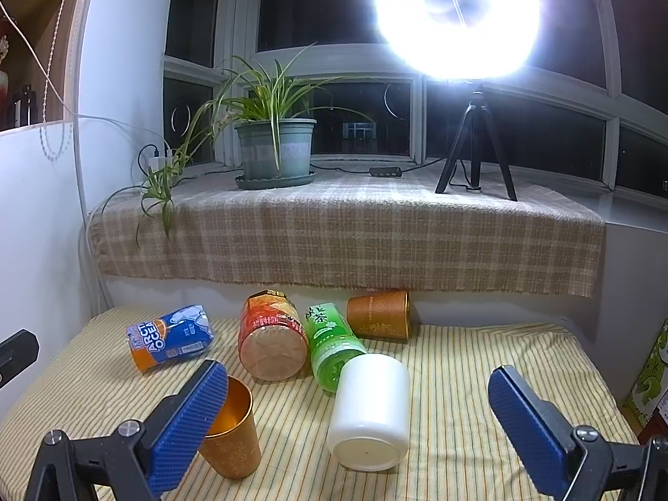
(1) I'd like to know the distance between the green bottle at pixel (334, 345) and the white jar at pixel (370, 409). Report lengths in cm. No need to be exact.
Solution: 10 centimeters.
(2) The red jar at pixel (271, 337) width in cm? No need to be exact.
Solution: 8 centimeters.
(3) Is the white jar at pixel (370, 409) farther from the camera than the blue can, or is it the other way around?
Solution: The blue can.
